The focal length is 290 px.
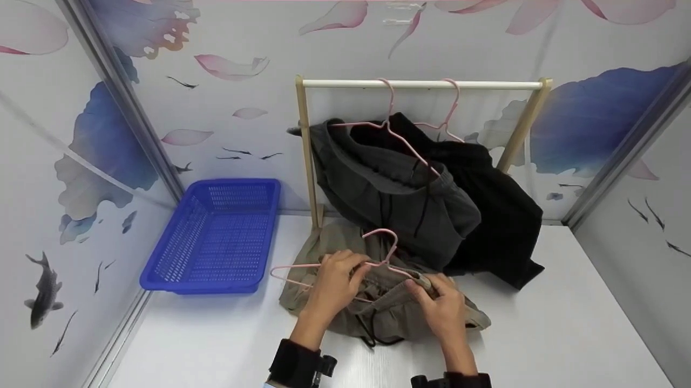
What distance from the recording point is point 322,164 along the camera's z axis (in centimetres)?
74.9

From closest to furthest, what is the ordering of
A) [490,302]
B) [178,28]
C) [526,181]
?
[178,28]
[490,302]
[526,181]

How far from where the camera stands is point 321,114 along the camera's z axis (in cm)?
70.2

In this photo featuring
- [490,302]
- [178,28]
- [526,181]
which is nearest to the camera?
[178,28]

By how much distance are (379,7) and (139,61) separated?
53.4cm

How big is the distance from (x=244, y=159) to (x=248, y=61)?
0.920ft

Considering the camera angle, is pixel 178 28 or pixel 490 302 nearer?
pixel 178 28

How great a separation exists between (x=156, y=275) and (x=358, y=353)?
0.48m

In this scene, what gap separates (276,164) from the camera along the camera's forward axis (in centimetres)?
82.2

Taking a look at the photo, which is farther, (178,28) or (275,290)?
(275,290)

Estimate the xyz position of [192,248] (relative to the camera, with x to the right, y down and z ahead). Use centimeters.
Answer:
(-40.7, 15.1, 78.7)

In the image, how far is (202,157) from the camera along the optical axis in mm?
825

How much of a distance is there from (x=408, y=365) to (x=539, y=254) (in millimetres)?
479

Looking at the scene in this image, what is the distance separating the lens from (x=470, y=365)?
43.7 centimetres

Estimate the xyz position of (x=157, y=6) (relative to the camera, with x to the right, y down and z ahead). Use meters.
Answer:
(-0.358, -0.366, 0.561)

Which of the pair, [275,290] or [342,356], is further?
[275,290]

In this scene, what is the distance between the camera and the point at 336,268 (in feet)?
1.59

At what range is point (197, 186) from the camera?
849 millimetres

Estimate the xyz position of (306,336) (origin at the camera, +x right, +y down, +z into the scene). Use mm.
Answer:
(-53, 220, 442)

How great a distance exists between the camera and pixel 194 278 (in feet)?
2.41

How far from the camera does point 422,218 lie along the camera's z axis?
571 mm

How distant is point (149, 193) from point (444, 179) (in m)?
0.76

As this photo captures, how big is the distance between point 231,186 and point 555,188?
0.94 metres
